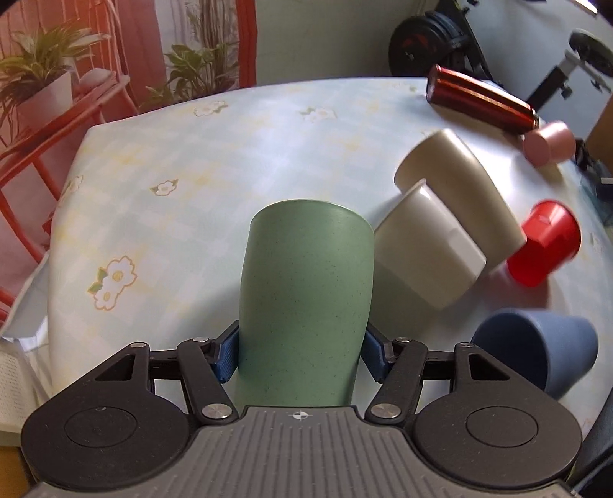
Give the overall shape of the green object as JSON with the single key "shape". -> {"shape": "tapered cylinder"}
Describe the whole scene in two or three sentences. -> A black gripper reaches over a table with a pale, flower-patterned cover, with a green cup between its fingers. More cups and cylindrical containers in cream, red, pink and blue lie on the right side of the table. Potted plants and red-framed furniture are behind on the left, and dark equipment stands in the background on the right.
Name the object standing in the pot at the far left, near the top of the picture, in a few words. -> a leafy green plant
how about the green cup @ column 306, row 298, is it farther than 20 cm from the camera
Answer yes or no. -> no
